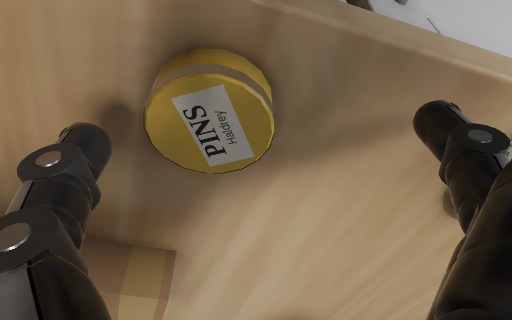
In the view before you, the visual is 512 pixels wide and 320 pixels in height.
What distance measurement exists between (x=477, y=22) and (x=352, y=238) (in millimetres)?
223

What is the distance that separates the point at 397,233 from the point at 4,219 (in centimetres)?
28.6

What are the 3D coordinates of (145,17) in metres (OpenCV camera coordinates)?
(-0.053, -0.068, 0.170)

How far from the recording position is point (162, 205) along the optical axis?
27.4 cm

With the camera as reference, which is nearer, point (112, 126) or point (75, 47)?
point (75, 47)

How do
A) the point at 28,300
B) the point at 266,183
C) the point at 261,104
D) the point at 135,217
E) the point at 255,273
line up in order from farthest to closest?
the point at 255,273, the point at 135,217, the point at 266,183, the point at 261,104, the point at 28,300

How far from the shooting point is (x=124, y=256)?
30.4 centimetres

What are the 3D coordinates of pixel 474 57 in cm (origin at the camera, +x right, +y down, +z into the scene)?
(12.2, -5.7, 19.9)

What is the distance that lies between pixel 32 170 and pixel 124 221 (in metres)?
0.189

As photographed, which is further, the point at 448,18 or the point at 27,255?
the point at 448,18

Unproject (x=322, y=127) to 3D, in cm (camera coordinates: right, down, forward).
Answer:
(4.1, -2.0, 21.9)

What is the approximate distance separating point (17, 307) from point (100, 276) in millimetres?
240

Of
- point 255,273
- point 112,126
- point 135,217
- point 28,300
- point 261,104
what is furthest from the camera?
point 255,273

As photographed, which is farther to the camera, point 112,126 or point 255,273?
point 255,273

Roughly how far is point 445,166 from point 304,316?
371 millimetres

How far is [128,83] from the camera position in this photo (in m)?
0.196

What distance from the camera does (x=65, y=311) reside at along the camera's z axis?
2.76 inches

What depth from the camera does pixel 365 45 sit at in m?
0.181

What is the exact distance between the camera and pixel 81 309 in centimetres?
7.2

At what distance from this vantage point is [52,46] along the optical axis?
180 millimetres

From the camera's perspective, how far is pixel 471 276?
47 mm

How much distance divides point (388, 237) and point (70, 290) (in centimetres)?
28.2

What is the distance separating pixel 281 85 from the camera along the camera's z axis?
7.78 inches
